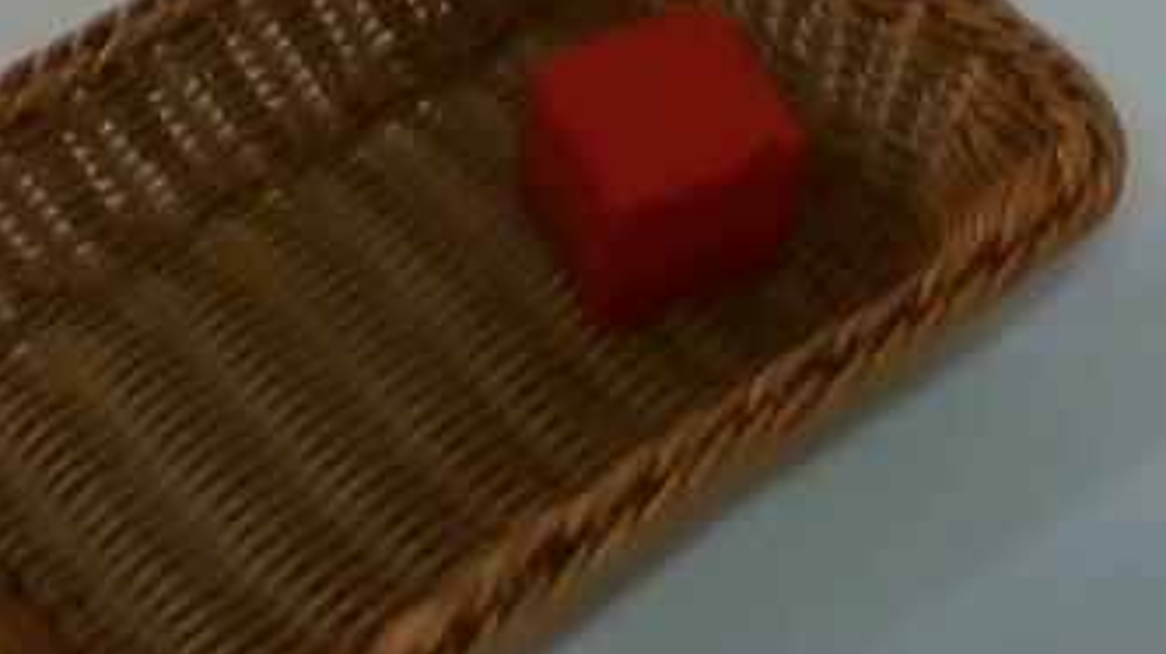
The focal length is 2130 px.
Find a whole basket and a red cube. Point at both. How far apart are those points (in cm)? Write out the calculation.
Whole basket: pixel (173, 379), depth ≈ 53.3 cm
Red cube: pixel (663, 152), depth ≈ 49.5 cm
Offset across the image ≈ 12.9 cm
Depth offset = 53.3 − 49.5 = 3.8 cm
Straight-line distance = √(offset across the image² + depth offset²) = √(12.9² + 3.8²) = 13.4 cm
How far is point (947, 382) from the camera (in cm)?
54.1
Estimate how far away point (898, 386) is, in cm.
54.1
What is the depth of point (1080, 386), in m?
0.539
